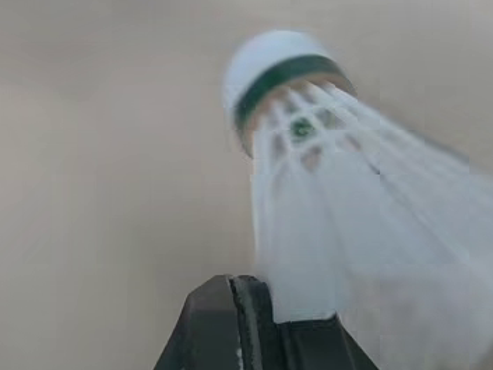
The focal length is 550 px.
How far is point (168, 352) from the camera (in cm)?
7.0
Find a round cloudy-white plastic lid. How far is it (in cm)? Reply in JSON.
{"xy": [274, 46], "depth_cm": 11.1}
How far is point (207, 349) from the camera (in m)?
0.066
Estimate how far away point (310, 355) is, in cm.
6.6
